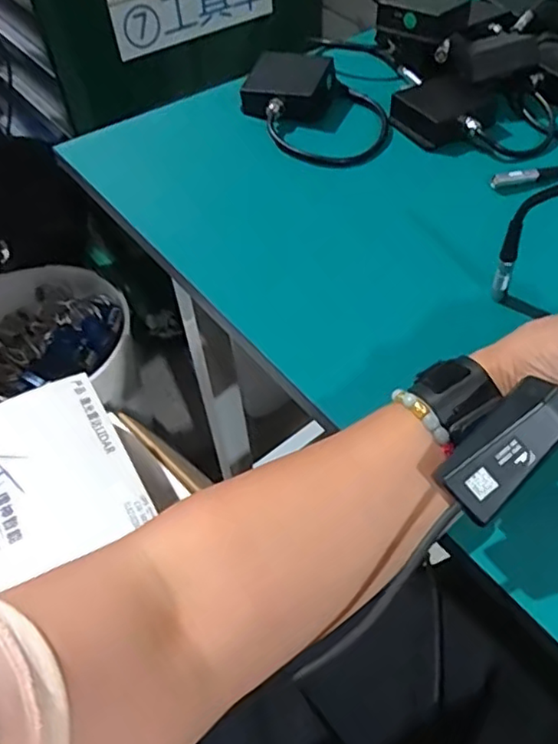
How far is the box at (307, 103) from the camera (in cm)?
56.2
